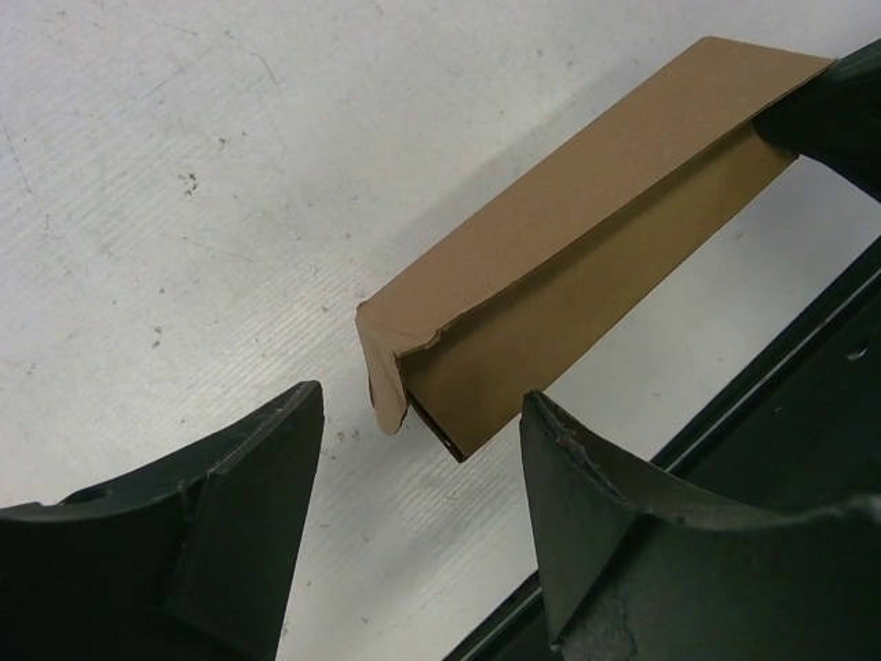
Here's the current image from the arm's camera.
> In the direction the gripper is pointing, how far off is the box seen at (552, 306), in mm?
56 millimeters forward.
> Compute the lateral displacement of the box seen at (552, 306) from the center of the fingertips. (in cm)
My estimate is 4.7 centimeters right.
